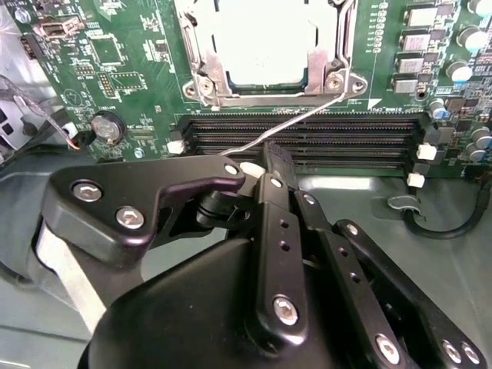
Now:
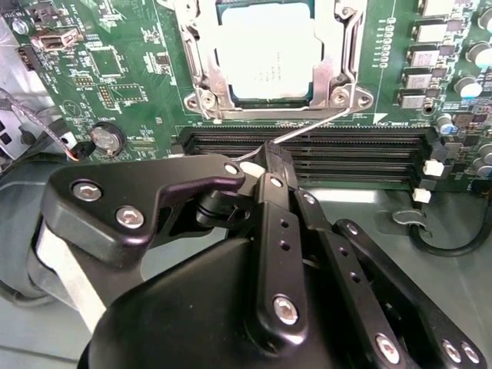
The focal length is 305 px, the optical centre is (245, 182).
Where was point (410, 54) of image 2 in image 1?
[403, 39]
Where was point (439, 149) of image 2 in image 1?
[432, 132]
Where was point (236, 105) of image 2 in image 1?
[233, 92]
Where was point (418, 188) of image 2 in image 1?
[412, 173]
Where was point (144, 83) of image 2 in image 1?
[144, 71]
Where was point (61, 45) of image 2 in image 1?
[63, 32]
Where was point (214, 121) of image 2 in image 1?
[212, 108]
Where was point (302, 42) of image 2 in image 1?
[297, 27]
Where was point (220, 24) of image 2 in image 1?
[217, 11]
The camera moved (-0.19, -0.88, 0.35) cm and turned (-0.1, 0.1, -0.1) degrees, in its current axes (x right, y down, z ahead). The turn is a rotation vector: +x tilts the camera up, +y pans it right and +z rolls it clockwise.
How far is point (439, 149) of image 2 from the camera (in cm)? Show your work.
Match in image 1: (432, 132)
Lens distortion: small
With the camera's turn undone = (432, 132) rotated by (0.1, -0.1, 0.1) degrees = (431, 132)
Shift in y = 132 - 149 = -17 px
Pixels from centre = 132 - 182 = -50 px
Depth = (focal length · move down - pixels from centre · move ahead) / shift = (305 · (-0.88) - (-50) · 0.35) / (-17) = (-268.4 - (-17.5)) / (-17) = -250.9 / (-17) = 14.8 cm
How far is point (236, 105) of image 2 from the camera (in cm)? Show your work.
Match in image 1: (233, 92)
Lens distortion: small
With the camera's turn undone = (233, 92) rotated by (0.1, -0.1, 0.1) degrees = (233, 91)
Shift in y = 91 - 105 = -14 px
Pixels from centre = 91 - 182 = -91 px
Depth = (focal length · move down - pixels from centre · move ahead) / shift = (305 · (-0.88) - (-91) · 0.35) / (-14) = (-268.4 - (-31.85)) / (-14) = -236.55 / (-14) = 16.9 cm
